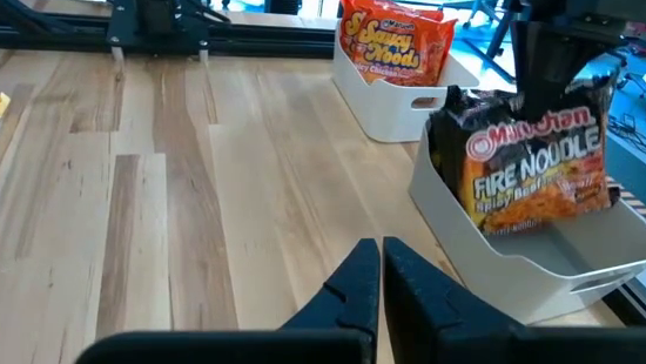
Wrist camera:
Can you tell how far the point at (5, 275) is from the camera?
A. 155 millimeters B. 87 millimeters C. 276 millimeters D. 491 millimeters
C
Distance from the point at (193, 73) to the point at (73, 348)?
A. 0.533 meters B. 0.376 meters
B
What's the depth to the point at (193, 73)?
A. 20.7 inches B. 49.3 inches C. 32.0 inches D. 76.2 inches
A
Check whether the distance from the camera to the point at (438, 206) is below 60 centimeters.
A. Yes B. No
A
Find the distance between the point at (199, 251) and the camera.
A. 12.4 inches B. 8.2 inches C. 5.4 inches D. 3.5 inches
A
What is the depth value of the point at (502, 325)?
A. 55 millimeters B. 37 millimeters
A
